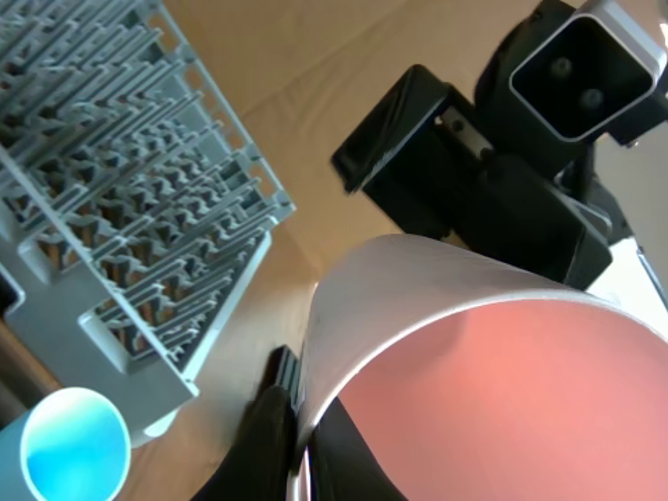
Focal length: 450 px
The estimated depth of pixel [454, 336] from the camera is 14.5 centimetres.
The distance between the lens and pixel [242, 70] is 88.1 centimetres.
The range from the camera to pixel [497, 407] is 13.0 centimetres.
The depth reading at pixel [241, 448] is 6.6 centimetres.
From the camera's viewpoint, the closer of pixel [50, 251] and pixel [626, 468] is pixel [626, 468].
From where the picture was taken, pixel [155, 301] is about 49.8 centimetres away.
